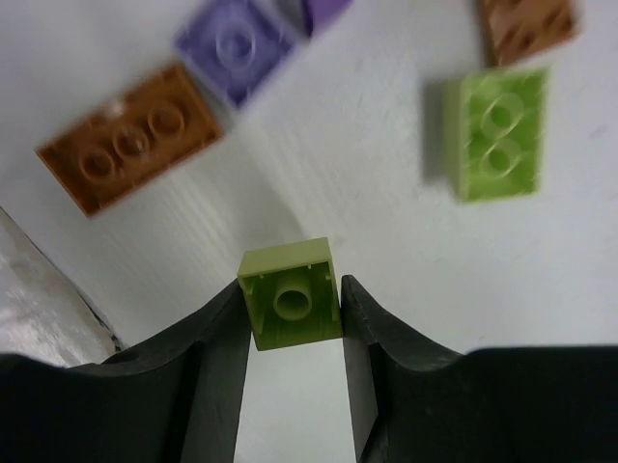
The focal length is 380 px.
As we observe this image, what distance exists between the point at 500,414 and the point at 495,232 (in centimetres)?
16.6

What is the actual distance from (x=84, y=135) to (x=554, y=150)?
19.6 centimetres

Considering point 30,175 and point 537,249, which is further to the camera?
point 537,249

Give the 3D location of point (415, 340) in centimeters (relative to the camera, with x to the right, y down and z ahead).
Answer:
(2.3, 2.3, 8.3)

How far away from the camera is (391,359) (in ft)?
0.223

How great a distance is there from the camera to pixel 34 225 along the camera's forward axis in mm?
163

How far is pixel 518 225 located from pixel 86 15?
0.200m

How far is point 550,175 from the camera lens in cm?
17.2

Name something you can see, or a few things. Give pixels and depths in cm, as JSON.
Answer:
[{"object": "small lime green lego", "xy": [291, 294], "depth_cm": 14.2}, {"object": "long brown lego", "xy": [130, 149], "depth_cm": 14.6}]

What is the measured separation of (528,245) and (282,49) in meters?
0.144

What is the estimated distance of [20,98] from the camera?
146 millimetres

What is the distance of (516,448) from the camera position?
0.029m

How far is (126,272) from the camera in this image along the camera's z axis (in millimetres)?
173

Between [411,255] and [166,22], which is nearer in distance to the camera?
[166,22]

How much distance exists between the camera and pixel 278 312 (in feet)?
0.443

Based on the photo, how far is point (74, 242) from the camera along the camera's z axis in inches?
6.56

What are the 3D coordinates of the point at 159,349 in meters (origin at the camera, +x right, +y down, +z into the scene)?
(-0.031, 0.024, 0.079)
